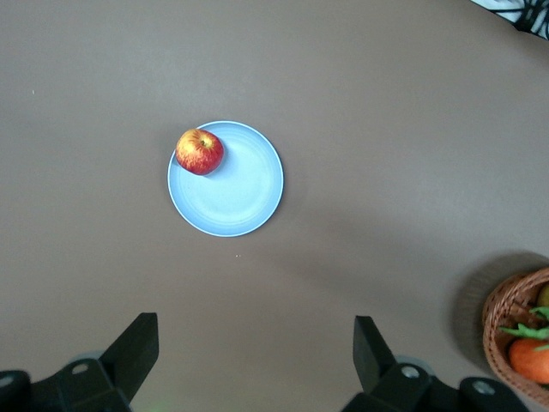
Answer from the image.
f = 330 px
Determine the distance from the apple at (198, 151) to the pale blue plate at (236, 193). (Unit: inches) Going straight from the apple at (198, 151) to the pale blue plate at (236, 193) covers 4.3 inches.
How much distance separates the camera from the apple at (198, 151) in inches? The apple at (198, 151) lies at roughly 20.7 inches from the camera.
Is the pale blue plate at (236, 193) less than 50 inches from the camera? True or false? true
Tell me the distance from the viewpoint to the surface at (480, 259). (Unit: inches) From the viewpoint of this photo, the surface at (480, 259) is 24.6 inches away.
Please tell me the depth of the surface at (392, 381) as seen from the camera. (Unit: inches) The distance between the lens and the surface at (392, 381) is 4.0 inches.
Is the surface at (63, 30) set back farther from the camera than the surface at (68, 356)? True or false? false
